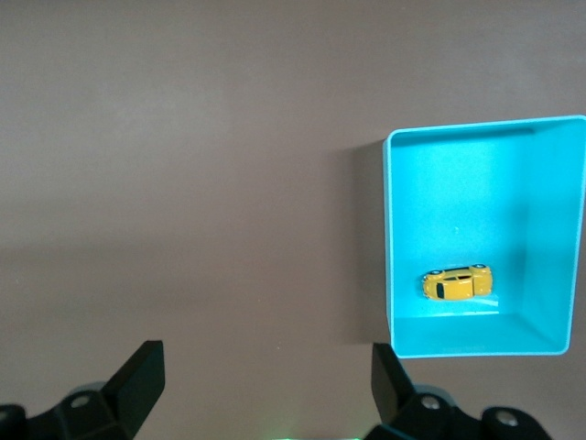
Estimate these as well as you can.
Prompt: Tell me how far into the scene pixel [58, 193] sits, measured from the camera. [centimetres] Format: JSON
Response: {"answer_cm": 59.9}

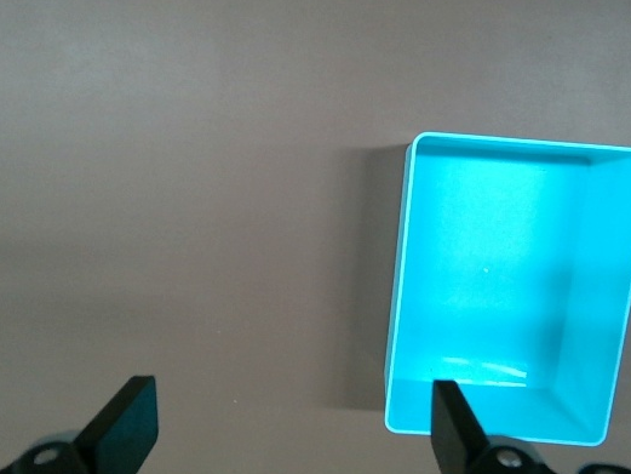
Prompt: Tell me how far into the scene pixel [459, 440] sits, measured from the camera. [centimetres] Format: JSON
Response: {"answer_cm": 11.7}

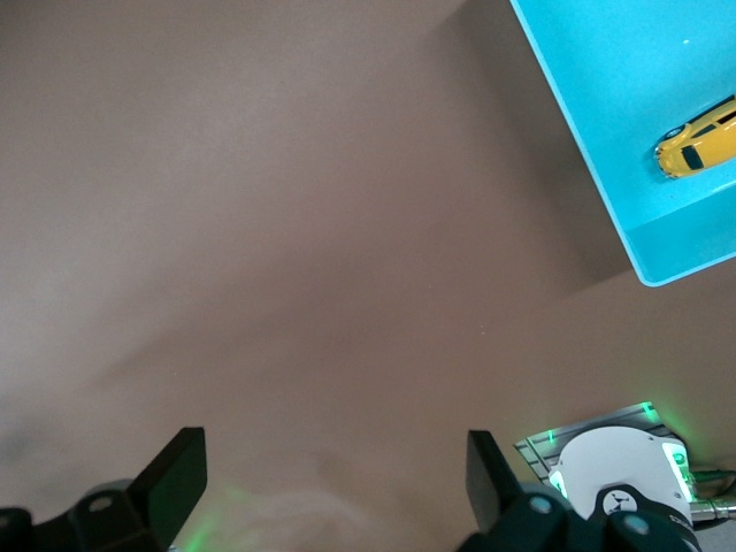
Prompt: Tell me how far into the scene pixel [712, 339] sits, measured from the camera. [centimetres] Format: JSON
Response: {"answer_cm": 52.9}

